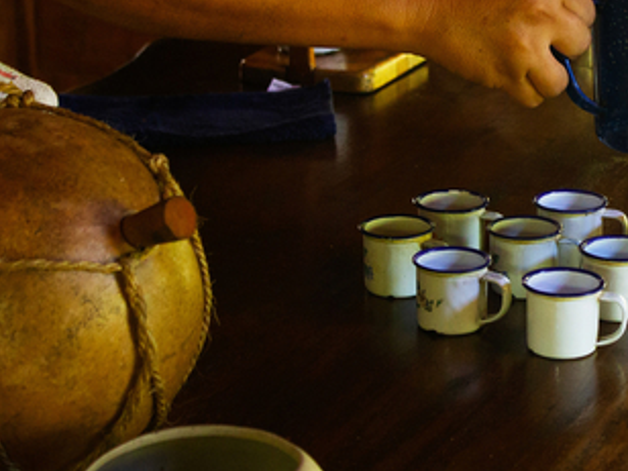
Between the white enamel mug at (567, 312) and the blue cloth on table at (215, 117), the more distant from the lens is the blue cloth on table.
